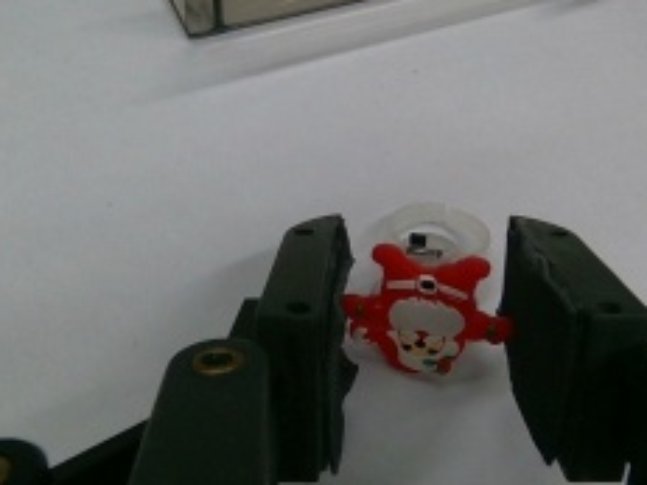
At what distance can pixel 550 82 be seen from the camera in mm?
148

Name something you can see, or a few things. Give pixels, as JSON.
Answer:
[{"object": "red Santa ring", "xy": [424, 312]}]

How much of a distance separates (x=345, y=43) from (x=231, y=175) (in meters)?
0.047

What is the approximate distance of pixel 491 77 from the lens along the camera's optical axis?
147 millimetres

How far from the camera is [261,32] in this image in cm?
14.6

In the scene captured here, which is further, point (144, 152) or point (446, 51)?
point (446, 51)

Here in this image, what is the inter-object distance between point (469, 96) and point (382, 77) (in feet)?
0.069

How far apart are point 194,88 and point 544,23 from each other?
93 millimetres

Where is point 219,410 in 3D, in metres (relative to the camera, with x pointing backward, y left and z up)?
(-0.062, 0.010, -0.017)

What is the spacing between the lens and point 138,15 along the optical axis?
0.145 m

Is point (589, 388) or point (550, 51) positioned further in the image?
point (550, 51)

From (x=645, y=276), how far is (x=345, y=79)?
7.9 cm

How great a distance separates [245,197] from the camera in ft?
0.405

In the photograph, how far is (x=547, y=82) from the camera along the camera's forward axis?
148 millimetres

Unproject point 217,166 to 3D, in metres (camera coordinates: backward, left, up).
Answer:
(-0.126, 0.021, 0.015)

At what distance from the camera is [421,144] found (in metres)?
0.135

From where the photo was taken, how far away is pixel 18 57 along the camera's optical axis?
0.443ft
